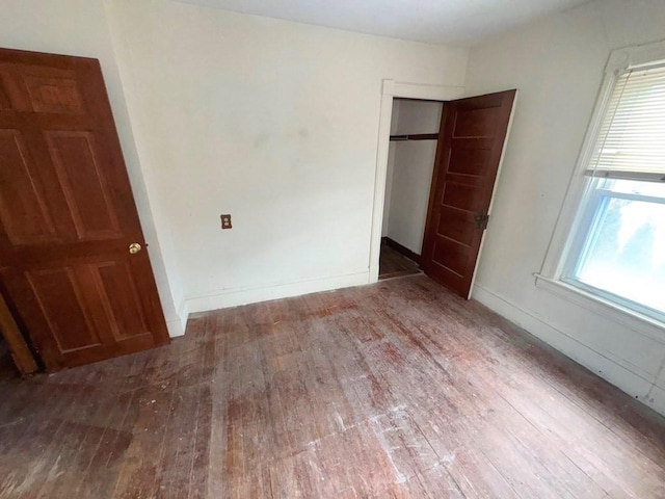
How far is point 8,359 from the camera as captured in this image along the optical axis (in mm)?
2014

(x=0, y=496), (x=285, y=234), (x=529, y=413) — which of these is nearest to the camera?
(x=0, y=496)

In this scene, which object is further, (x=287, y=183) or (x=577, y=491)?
(x=287, y=183)

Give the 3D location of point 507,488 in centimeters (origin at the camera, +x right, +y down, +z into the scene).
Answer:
(83, 113, 131)

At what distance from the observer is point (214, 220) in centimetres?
241

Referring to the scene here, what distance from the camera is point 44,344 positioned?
1832 mm

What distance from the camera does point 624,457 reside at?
1.45m

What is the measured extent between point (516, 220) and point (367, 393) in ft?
6.42

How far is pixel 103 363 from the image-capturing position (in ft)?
6.57

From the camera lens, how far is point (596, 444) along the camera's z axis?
4.98 feet

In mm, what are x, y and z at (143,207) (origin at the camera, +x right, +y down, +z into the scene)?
(-1313, -293, 1927)

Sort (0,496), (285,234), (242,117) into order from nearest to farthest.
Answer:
1. (0,496)
2. (242,117)
3. (285,234)

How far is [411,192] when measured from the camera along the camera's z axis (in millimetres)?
3789

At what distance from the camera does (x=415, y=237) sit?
3.83 meters

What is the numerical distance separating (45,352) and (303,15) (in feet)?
9.67

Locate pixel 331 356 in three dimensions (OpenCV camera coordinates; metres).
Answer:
(0.00, 0.82, 2.12)

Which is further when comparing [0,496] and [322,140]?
[322,140]

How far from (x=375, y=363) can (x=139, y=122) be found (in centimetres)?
243

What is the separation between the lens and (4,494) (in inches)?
49.6

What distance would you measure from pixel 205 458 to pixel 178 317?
1.17 metres

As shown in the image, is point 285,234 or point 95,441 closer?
point 95,441

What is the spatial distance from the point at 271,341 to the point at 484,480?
1592mm

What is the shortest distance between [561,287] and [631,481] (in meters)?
1.20
